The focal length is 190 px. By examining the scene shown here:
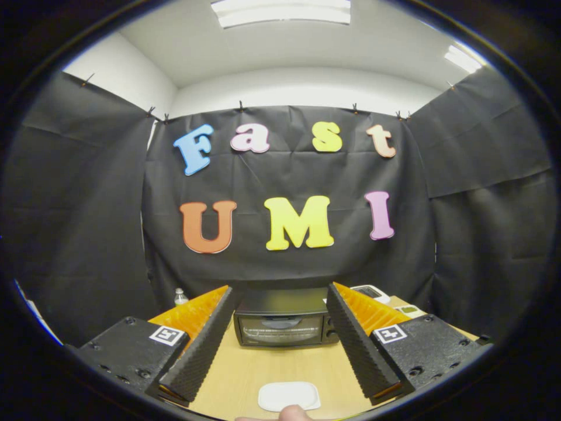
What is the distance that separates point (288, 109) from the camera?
3.533 ft

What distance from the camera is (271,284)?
0.86 meters

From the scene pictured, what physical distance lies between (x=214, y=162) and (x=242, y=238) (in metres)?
0.51

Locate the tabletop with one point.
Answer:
(252,369)

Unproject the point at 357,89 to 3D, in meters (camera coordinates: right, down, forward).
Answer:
(0.756, -1.378, 1.349)

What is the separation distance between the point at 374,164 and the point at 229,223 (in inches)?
36.53

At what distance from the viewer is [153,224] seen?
2.760 ft

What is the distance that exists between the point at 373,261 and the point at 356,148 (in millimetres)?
783

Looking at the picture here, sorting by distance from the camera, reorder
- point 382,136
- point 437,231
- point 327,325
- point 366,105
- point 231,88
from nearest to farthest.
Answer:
point 327,325, point 437,231, point 382,136, point 366,105, point 231,88

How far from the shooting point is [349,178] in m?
1.02

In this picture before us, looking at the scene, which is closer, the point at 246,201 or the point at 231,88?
the point at 246,201

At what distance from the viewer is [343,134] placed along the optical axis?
1.08m

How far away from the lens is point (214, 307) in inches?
4.16

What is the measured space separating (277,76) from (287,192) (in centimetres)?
154.3

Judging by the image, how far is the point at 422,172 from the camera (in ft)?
3.24

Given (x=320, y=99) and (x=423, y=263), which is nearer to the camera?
(x=423, y=263)

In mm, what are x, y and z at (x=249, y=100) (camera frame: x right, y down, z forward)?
(-216, -888, 1097)

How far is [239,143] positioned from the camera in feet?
3.32
